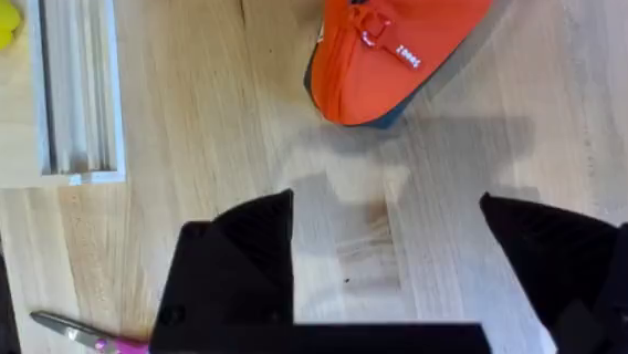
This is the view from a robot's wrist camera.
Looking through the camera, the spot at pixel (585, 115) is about 28 cm away.
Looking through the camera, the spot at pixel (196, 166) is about 35 cm away.
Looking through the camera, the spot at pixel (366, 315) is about 32 cm away.
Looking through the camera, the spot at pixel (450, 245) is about 31 cm away.
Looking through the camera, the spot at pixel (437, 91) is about 30 cm away.
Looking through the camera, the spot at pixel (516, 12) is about 29 cm away.
